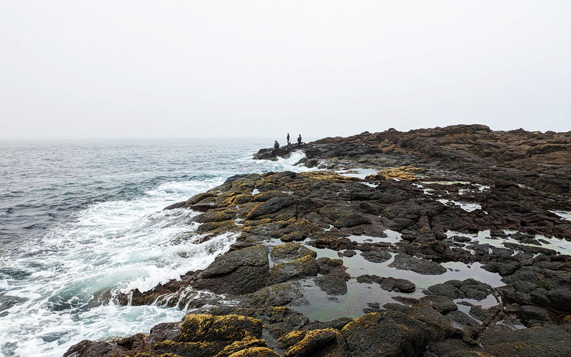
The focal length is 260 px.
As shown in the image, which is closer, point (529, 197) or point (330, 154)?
point (529, 197)

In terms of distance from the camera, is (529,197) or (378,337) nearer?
(378,337)

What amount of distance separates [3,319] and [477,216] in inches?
911

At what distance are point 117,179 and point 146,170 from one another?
10547 mm

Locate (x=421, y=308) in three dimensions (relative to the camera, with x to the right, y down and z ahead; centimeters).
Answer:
(412, 395, 780)

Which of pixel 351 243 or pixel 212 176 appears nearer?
pixel 351 243

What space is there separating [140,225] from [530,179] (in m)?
34.3

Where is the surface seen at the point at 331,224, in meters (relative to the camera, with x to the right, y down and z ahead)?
(2.91, 2.89, 16.14)

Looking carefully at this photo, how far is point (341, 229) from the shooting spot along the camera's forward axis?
603 inches

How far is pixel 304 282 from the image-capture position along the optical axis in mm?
9984

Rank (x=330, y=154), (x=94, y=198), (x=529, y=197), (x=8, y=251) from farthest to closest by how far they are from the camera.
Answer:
1. (x=330, y=154)
2. (x=94, y=198)
3. (x=529, y=197)
4. (x=8, y=251)

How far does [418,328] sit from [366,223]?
388 inches

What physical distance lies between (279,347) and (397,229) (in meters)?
10.9

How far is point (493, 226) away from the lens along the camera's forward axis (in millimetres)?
15156

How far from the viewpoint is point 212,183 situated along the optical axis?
3506cm

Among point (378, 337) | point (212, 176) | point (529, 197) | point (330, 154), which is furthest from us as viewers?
point (330, 154)

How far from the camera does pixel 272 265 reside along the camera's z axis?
11422 mm

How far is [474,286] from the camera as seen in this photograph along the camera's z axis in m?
9.21

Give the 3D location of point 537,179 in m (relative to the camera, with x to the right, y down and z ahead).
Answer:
(23.00, 0.05, 23.39)

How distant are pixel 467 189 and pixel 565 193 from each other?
6.63 meters

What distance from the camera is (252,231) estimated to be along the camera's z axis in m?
15.4

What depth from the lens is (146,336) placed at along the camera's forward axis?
7.45m

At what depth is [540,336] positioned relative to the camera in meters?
6.32
